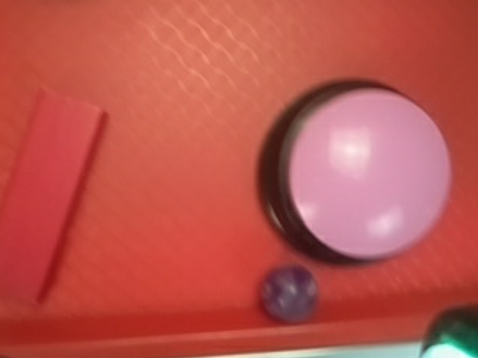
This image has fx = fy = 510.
In a selfie-style mirrored version of this photo, is the flat red block at column 45, row 194 on the right side?
Options: no | yes
yes
If the pink button at column 363, row 172 stays put and the flat red block at column 45, row 194 is nudged sideways toward it, is the flat red block at column 45, row 194 nudged right or left?
Options: right | left
right
